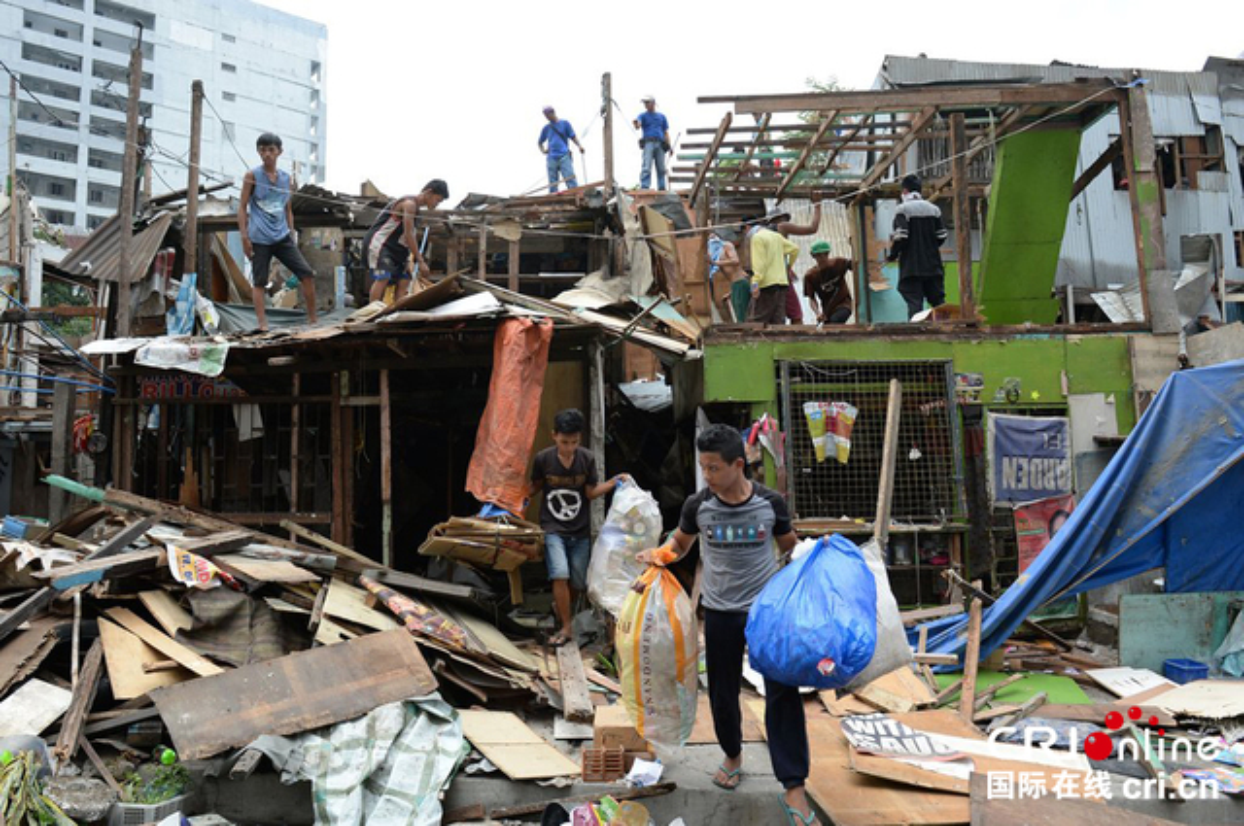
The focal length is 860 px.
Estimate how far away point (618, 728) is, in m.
5.055
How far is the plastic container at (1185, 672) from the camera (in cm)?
672.7
